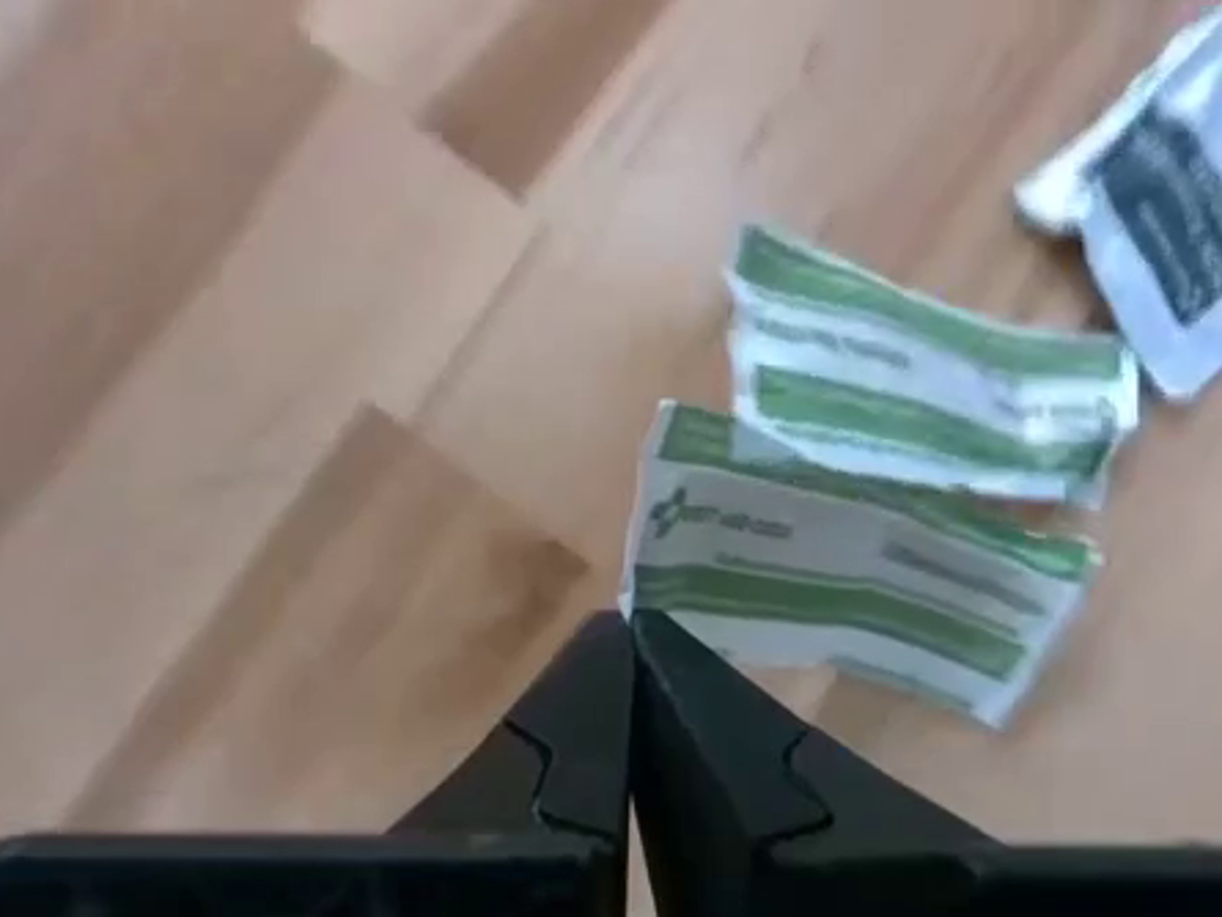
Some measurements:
Prompt: Would panning the wrist camera slightly left bring the white-and-green bandage packet near column 814, row 566 nearer the image centre?
Response: no

Prompt: In pixel coordinates where y counts downward from the top row, which of the white-and-green bandage packet near column 814, row 566 or the green-striped strip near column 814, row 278 has the smaller y value?
Response: the green-striped strip

Prompt: Suppose the image is mirrored across its horizontal midline. Is the green-striped strip then left or right of centre?
Response: right

Prompt: If this photo were printed and then turned round through a half circle, which side would the green-striped strip be on, left or right?
Response: left

